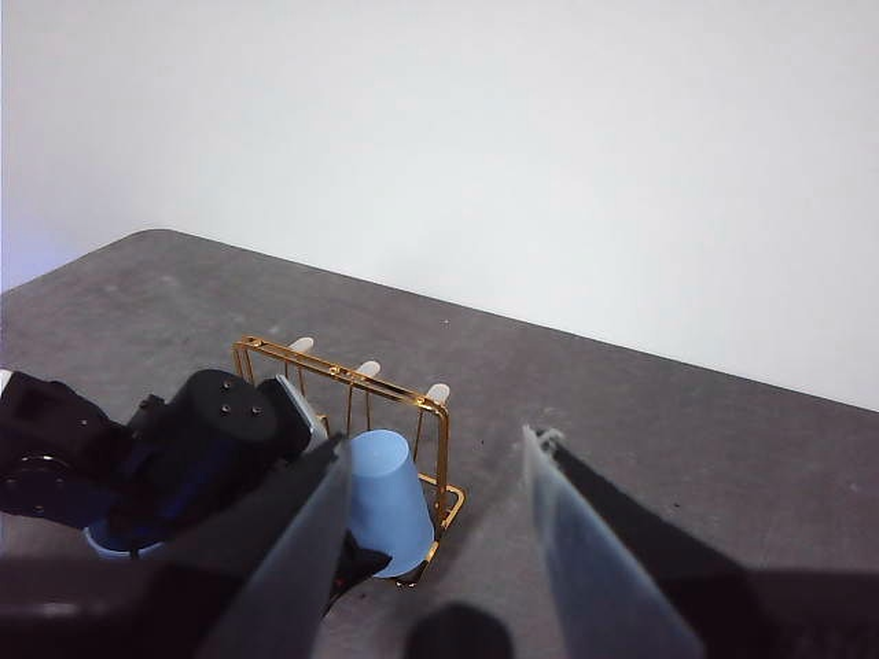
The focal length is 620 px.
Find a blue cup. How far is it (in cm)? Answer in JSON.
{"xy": [389, 521], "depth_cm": 51.1}
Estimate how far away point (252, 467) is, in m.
0.34
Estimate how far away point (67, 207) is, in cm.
119.6
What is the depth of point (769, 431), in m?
0.78
